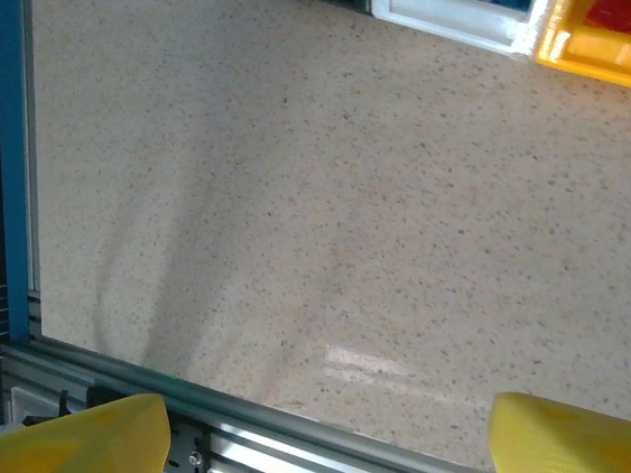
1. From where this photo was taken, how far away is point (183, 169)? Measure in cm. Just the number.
47.0
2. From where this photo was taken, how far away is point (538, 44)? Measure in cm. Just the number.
27.0
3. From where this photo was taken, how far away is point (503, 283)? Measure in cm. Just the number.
32.4
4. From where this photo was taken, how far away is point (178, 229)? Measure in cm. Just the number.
47.7
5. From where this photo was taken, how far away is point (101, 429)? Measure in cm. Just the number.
7.3
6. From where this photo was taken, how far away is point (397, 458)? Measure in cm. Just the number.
37.3
